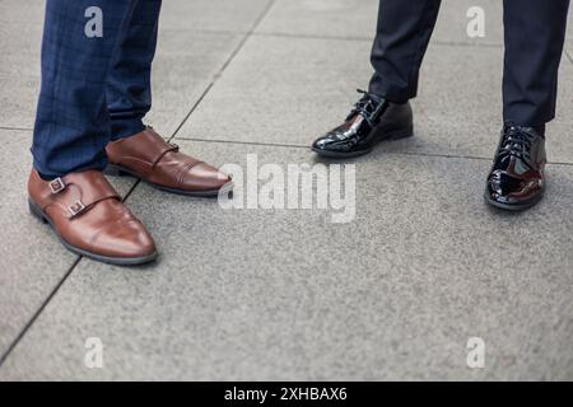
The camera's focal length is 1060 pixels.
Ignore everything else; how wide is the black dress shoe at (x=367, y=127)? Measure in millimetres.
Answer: Close to 124 millimetres.
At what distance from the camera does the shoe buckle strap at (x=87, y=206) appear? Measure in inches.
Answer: I'd say 74.2 inches.
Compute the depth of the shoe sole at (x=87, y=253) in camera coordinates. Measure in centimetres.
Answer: I'd estimate 186.0 centimetres.
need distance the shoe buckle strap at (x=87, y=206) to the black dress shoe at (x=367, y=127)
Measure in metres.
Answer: ~0.682 metres
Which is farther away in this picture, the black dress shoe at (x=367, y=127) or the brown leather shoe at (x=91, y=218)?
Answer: The black dress shoe.
